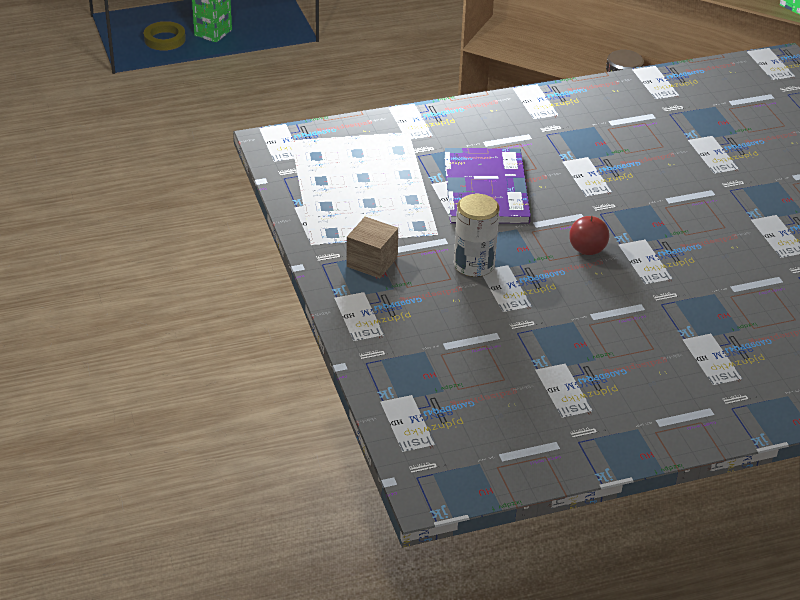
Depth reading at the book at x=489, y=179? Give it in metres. 2.69 m
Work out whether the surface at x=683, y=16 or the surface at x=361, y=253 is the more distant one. The surface at x=683, y=16
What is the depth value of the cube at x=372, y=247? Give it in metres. 2.48 m
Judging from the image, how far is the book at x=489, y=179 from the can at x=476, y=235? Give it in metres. 0.26 m
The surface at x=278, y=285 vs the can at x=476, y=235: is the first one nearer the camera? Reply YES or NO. NO
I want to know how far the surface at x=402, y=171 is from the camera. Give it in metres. 2.73 m
